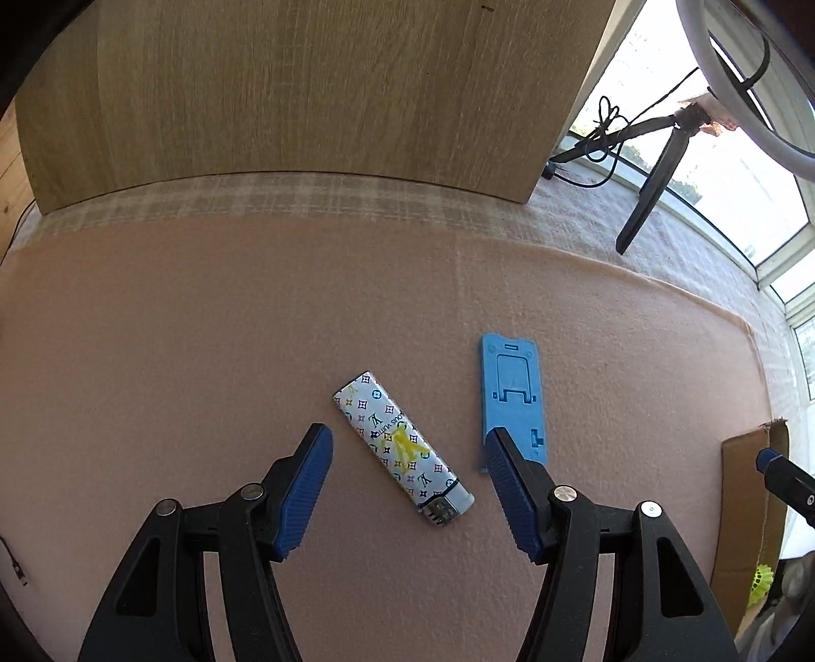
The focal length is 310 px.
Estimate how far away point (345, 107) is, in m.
0.164
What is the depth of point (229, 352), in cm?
14.6
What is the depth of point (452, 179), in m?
0.220
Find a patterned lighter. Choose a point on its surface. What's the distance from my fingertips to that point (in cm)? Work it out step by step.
Where the fingertips would meet: pixel (409, 429), depth: about 13.1 cm
Patterned lighter: pixel (388, 433), depth: about 13.8 cm
Ahead = object depth - fingertip depth = 13.8 - 13.1 = 0.7 cm
Right of the fingertips: about -0.9 cm
Down from the fingertips: about 0.4 cm
Distance = sqrt(ahead^2 + right^2 + down^2) = sqrt(0.7^2 + (-0.9)^2 + 0.4^2) = 1.2 cm
